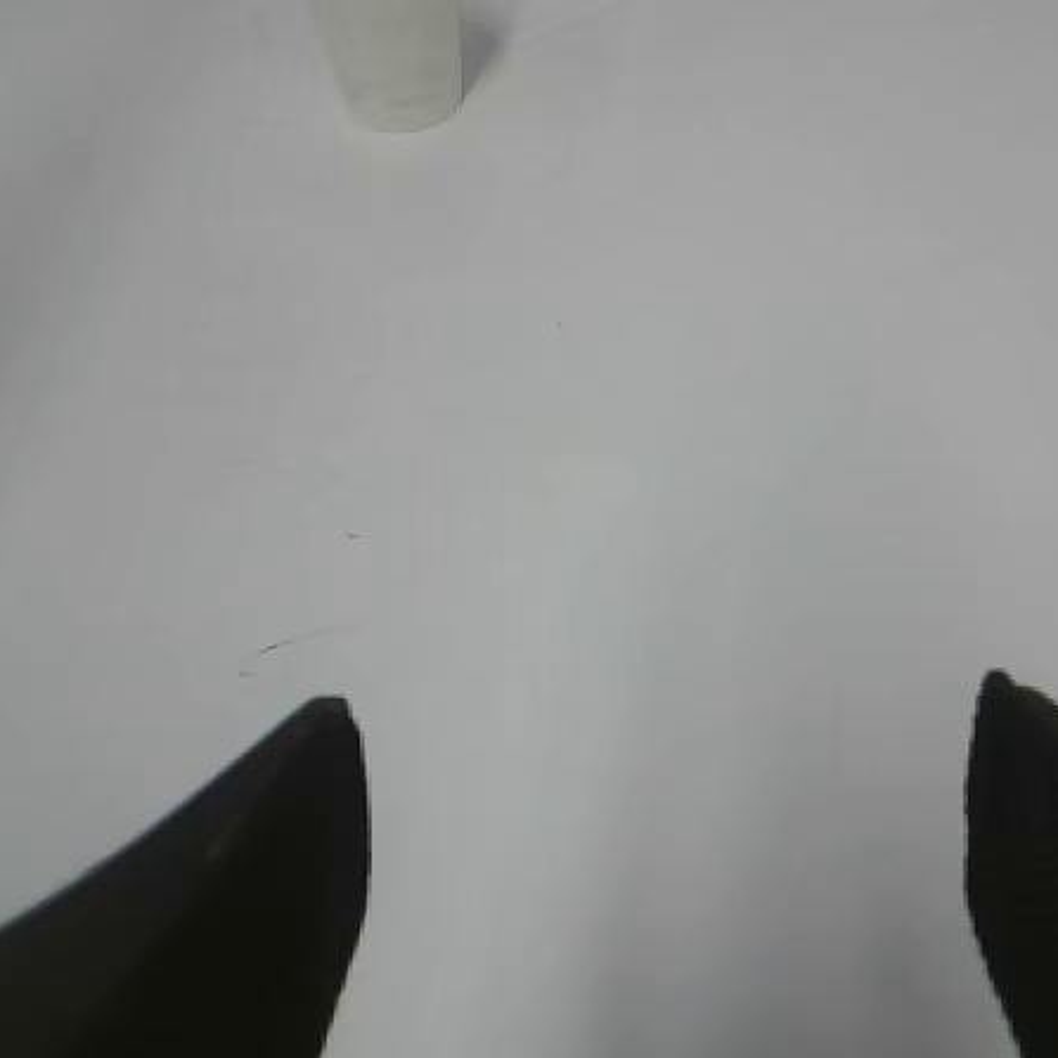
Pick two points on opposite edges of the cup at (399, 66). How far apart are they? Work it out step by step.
Real size ≈ 5.4 cm
Opposite edges: (332, 66), (462, 66)
Apparent size = 462 − 332 = 130 px
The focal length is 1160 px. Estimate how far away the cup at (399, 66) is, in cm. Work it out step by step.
Depth = focal length × real size ÷ apparent size = 1160 × 5.4 ÷ 130 = 48.2 cm
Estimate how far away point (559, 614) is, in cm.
36.1
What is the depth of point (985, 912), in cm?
11.5
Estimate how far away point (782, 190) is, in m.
0.488
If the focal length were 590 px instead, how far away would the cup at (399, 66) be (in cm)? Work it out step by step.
Depth = focal length × real size ÷ apparent size = 590 × 5.4 ÷ 130 = 24.5 cm
